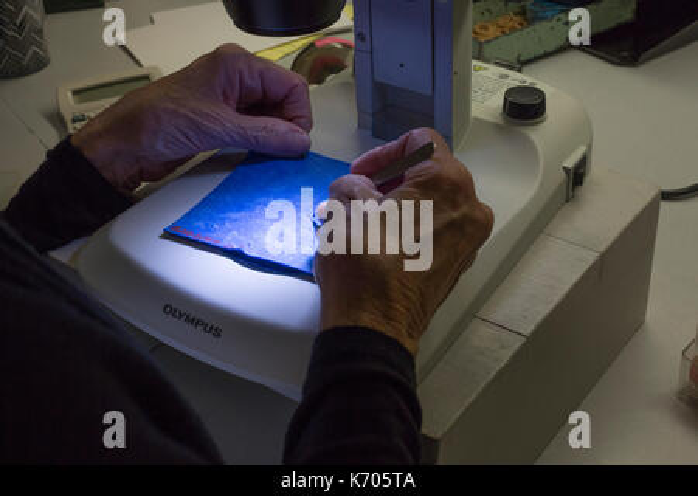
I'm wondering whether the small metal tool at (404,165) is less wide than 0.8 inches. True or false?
True.

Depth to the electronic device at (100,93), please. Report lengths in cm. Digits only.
116.2

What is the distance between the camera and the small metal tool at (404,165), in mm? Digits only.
833

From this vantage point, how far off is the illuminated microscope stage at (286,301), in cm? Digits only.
79.1

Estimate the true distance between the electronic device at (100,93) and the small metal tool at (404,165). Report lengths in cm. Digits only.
42.9

